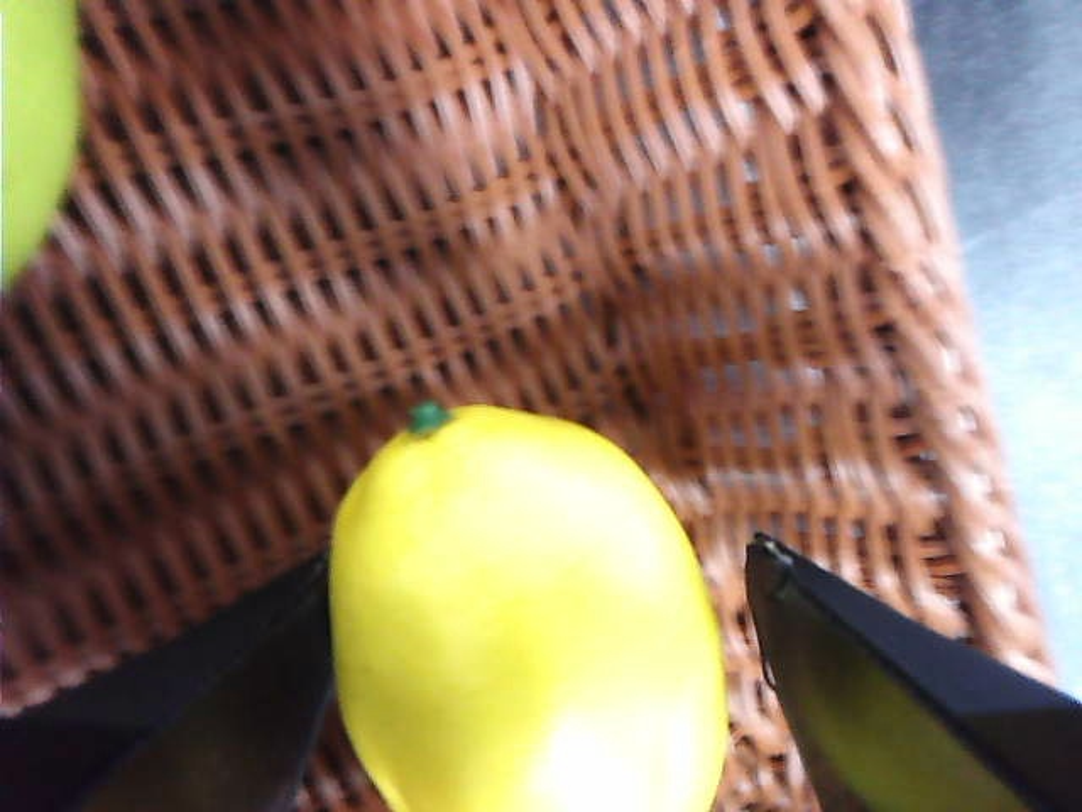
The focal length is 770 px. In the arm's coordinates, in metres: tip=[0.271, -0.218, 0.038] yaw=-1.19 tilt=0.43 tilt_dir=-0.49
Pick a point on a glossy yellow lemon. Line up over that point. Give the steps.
Glossy yellow lemon: at (524, 626)
Where the gripper would land: (553, 562)
Offset right in the picture ≈ -0.014 m
Offset up in the picture ≈ 0.001 m
Picture right, in the arm's axes = (cos(yaw), sin(yaw)) = (cos(-1.19), sin(-1.19)) = (0.372, -0.928)
Picture up, in the arm's axes = (-sin(yaw), cos(yaw)) = (0.928, 0.372)
Move = offset right × picture right + offset up × picture up = -0.014 × (0.372, -0.928) + 0.001 × (0.928, 0.372) = (-0.004, 0.013) m
New position = tip + move = (0.271, -0.218) + (-0.004, 0.013) = (0.267, -0.205) m
Distance to move = √((-0.004)² + 0.013²) = 0.014 m
Lined up already (within 0.02 m)? 0.014 < 0.02, so yes
